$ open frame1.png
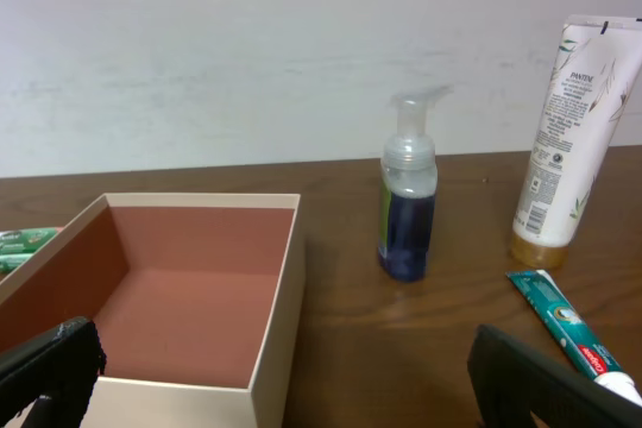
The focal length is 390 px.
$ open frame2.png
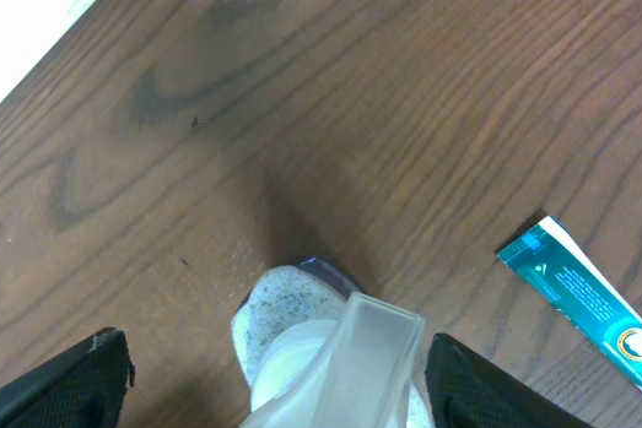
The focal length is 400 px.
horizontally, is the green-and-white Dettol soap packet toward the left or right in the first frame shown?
Left
